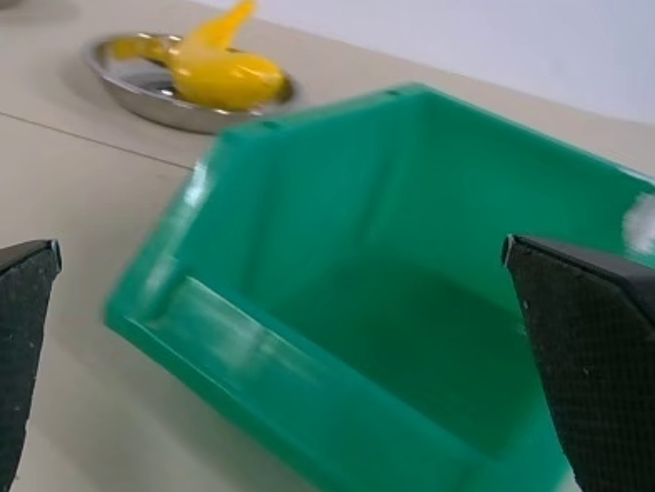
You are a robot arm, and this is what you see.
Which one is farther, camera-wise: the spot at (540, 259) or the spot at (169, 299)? the spot at (169, 299)
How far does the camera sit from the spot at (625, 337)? approximately 76mm
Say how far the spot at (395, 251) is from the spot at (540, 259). approximately 241mm
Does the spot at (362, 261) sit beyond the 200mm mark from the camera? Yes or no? yes
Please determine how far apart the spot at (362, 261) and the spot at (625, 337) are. approximately 248mm
